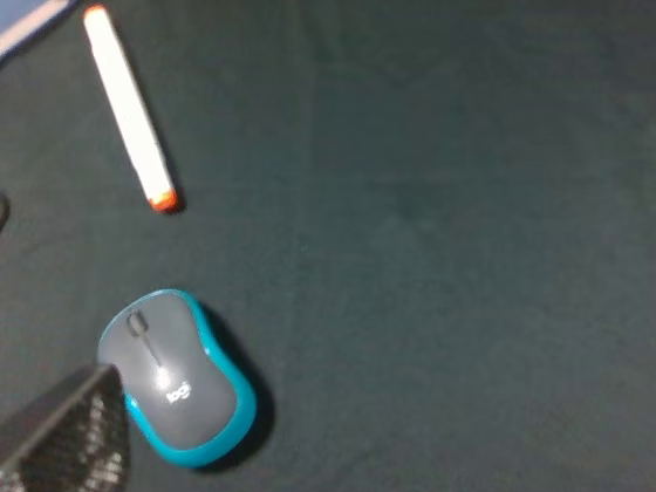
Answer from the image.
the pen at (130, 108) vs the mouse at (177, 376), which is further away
I'd go with the pen.

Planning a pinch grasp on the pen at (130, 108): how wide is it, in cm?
I'd put it at 2.1 centimeters.

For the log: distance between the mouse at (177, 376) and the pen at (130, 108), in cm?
Around 17.6 centimeters.

